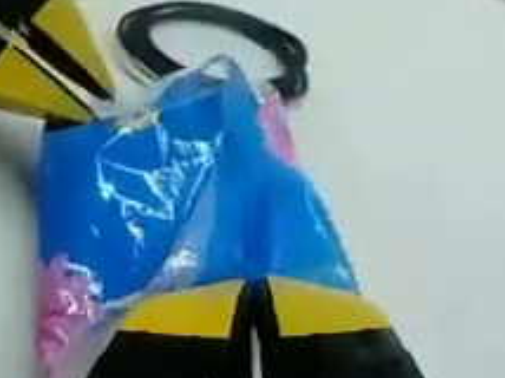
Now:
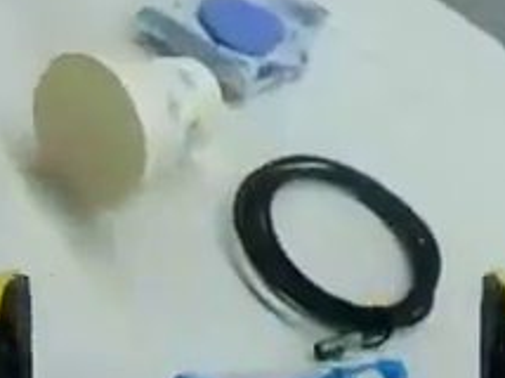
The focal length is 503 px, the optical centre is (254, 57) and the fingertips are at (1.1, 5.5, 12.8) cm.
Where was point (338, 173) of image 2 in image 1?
[214, 13]
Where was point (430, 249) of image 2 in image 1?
[300, 51]
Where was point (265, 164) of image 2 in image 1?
[143, 7]
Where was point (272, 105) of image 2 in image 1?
out of view
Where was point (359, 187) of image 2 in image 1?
[236, 22]
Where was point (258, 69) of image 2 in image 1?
out of view
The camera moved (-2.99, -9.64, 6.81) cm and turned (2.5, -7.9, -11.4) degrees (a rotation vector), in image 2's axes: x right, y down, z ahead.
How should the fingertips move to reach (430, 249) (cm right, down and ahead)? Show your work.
Match in image 1: (300, 51)
Lens distortion: too large to triangulate
Depth ≈ 28.2 cm
Right of the camera ≈ 10.9 cm
Down from the camera ≈ 11.9 cm
Offset = (right, down, depth) - fingertips = (10.9, 11.9, 28.2) - (1.1, 5.5, 12.8) = (9.8, 6.4, 15.4) cm
If I closed now, would that point be between the fingertips? no
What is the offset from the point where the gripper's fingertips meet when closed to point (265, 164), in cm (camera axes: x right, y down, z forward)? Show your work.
Match in image 1: (143, 7)
Lens distortion: small
Without the rotation = (143, 7) rotated by (-2.5, 7.9, 11.4) degrees = (223, 16)
Parallax in y = 16 - 164 = -148 px
Pixels from centre = 16 - 57 = -41 px
Depth = (focal length × move down - pixels from centre × move ahead) / parallax = (503 × (-9.64) - (-41) × 6.81) / (-148) = (-4848.92 - (-279.21)) / (-148) = -4569.71 / (-148) = 30.9 cm
Right of the camera = (x - centre x) × depth / focal length = (265 - 254) × 30.9 / 503 = 0.7 cm
Down from the camera = (y - centre y) × depth / focal length = (164 - 57) × 30.9 / 503 = 6.6 cm
Offset = (right, down, depth) - fingertips = (0.7, 6.6, 30.9) - (1.1, 5.5, 12.8) = (-0.4, 1.1, 18.1) cm
If I closed now, would that point be between the fingertips? no
